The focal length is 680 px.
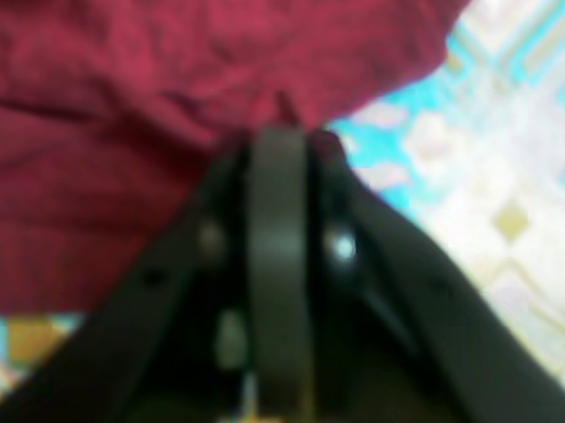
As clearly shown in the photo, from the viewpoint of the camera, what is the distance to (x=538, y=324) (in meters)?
0.141

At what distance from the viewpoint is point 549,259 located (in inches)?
5.57

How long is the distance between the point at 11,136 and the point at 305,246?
0.238 feet

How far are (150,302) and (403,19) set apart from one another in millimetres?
83

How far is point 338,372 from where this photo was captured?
3.84 inches

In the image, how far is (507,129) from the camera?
0.470 feet

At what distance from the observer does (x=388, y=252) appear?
0.285ft

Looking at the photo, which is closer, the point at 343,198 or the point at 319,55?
the point at 343,198

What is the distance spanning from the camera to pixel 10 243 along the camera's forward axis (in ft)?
0.439

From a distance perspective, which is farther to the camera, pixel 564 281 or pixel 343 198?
pixel 564 281

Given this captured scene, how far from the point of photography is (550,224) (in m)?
0.142

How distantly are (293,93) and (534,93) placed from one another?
0.173ft

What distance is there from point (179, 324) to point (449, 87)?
0.089 metres

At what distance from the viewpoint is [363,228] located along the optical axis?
9.2 centimetres

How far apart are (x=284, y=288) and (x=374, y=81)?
5.9 centimetres

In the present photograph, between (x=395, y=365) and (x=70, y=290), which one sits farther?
(x=70, y=290)

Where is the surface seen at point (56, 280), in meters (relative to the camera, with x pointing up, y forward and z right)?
(-0.014, 0.133, -0.044)

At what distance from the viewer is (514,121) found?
0.143 metres

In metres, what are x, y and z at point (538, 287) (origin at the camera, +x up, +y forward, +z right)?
(-0.016, 0.141, 0.054)

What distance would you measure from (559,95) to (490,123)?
16 millimetres

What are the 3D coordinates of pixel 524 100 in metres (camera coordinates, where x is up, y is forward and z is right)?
(0.023, 0.143, 0.051)
